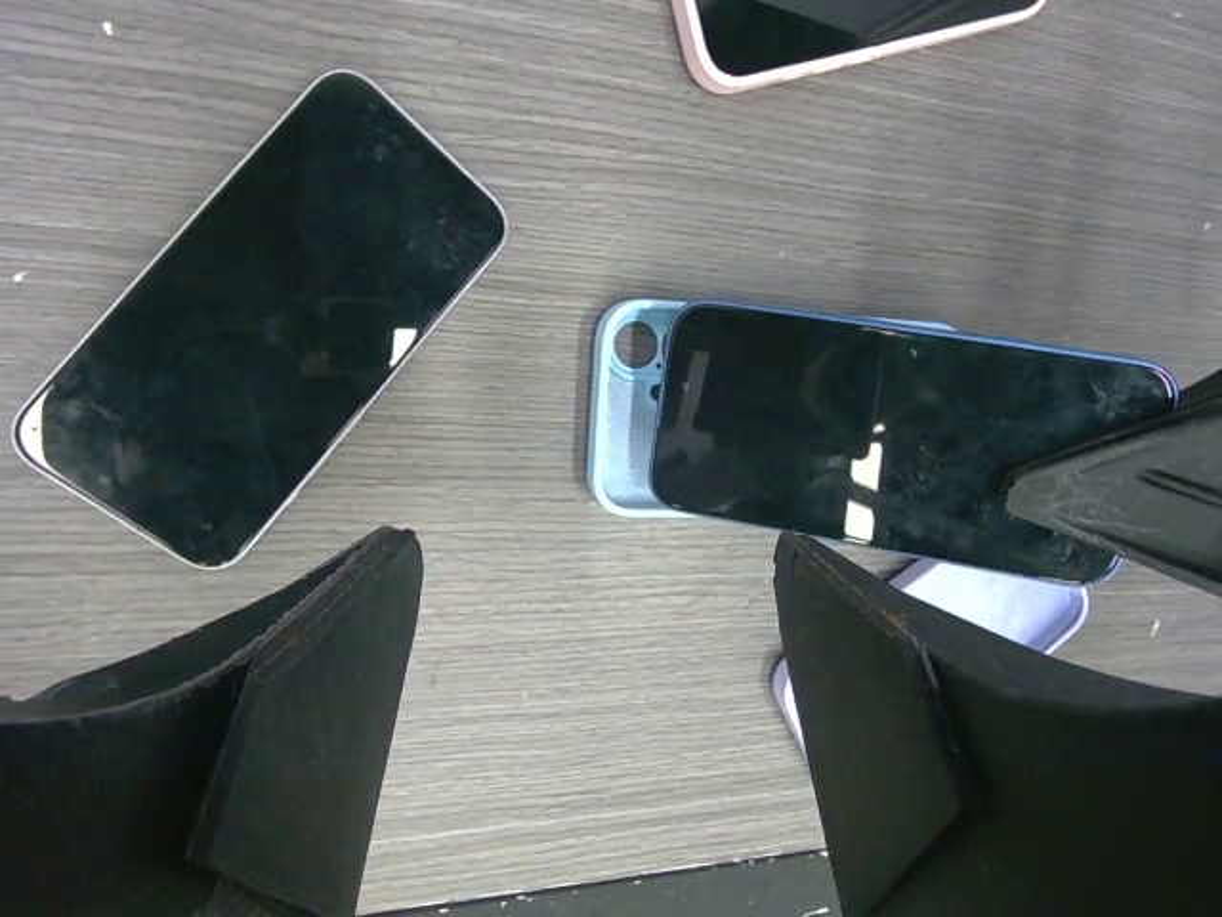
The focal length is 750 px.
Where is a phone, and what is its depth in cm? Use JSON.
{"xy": [231, 367], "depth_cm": 21.9}
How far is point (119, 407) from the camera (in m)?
0.21
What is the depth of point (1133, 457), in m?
0.20
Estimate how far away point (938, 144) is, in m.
0.29
